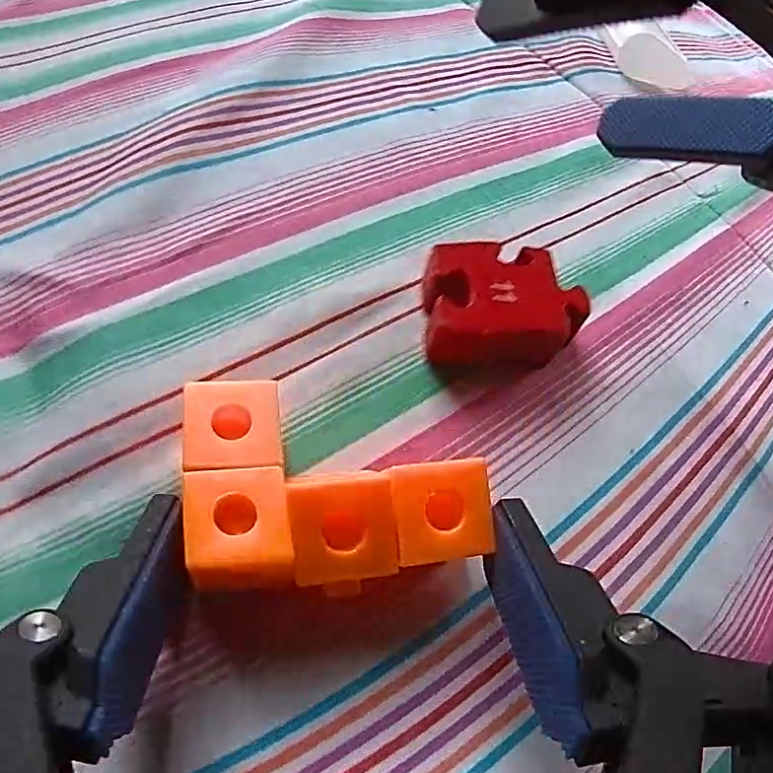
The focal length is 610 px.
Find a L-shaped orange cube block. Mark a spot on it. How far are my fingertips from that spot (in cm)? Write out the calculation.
Where the fingertips would meet: at (334, 507), depth ≈ 13.1 cm
L-shaped orange cube block: at (441, 503), depth ≈ 11.3 cm
Forward = object depth − fingertip depth = 11.3 − 13.1 = -1.8 cm
Right of the fingertips ≈ 2.1 cm
Down from the fingertips ≈ -0.5 cm
Straight-line distance = √(forward² + right² + down²) = √((-1.8)² + 2.1² + (-0.5)²) = 2.8 cm
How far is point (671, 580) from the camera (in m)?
0.129
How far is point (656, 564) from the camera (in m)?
0.131
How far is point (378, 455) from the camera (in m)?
0.140
